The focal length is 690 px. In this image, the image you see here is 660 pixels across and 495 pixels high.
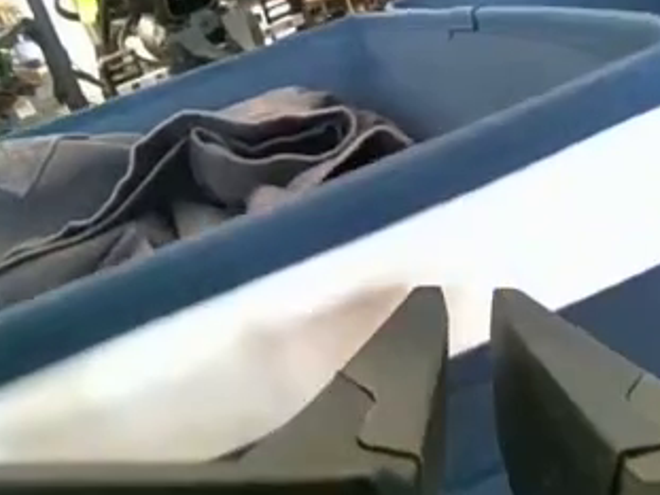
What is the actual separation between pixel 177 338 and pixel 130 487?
0.07 meters

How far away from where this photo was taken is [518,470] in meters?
0.09

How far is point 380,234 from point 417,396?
4.4 centimetres

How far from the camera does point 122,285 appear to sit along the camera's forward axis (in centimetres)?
10.5

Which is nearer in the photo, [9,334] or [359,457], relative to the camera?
[359,457]

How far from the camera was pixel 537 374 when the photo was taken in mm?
79

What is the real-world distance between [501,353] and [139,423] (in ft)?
0.19

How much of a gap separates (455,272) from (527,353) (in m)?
0.03

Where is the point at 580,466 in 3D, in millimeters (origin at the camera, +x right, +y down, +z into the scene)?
(25, 22, 68)

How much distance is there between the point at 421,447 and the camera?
0.06 m

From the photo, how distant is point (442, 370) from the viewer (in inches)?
3.10

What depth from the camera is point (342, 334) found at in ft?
0.38

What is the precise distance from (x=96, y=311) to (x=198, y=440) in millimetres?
28

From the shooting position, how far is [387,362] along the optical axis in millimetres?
77

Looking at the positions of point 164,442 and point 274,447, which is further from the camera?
point 164,442

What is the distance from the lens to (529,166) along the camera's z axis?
0.11 m

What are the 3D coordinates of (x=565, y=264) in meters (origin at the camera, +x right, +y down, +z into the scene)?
(0.042, 0.003, 0.119)

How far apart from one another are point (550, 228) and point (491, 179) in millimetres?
15

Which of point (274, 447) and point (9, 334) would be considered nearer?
point (274, 447)

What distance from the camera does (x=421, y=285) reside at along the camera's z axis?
0.343 ft

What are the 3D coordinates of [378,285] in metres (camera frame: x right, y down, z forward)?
(0.008, 0.006, 0.113)
